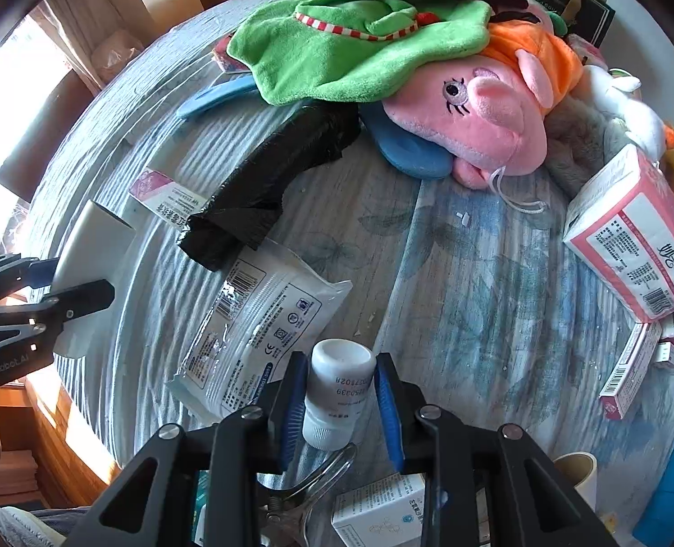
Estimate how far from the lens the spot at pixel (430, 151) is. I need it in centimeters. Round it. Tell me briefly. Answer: Roughly 17 cm.
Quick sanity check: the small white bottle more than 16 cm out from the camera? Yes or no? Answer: No.
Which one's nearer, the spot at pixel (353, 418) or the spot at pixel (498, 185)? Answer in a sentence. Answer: The spot at pixel (353, 418) is closest.
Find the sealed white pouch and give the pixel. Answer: (257, 332)
